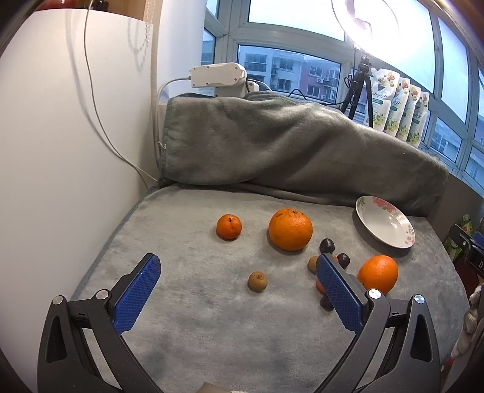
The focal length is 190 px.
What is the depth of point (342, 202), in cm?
40.8
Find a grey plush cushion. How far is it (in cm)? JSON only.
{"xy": [200, 328], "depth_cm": 17.7}
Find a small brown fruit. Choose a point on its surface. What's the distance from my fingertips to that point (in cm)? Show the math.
Where the fingertips would meet: pixel (238, 249), depth: about 13.1 cm
Small brown fruit: pixel (257, 280), depth: about 22.5 cm
Ahead = object depth - fingertip depth = 22.5 - 13.1 = 9.4 cm
Right of the fingertips: about 2.5 cm
Down from the fingertips: about 6.8 cm
Distance = sqrt(ahead^2 + right^2 + down^2) = sqrt(9.4^2 + 2.5^2 + 6.8^2) = 11.9 cm
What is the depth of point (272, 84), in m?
0.970
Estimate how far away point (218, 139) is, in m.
0.361
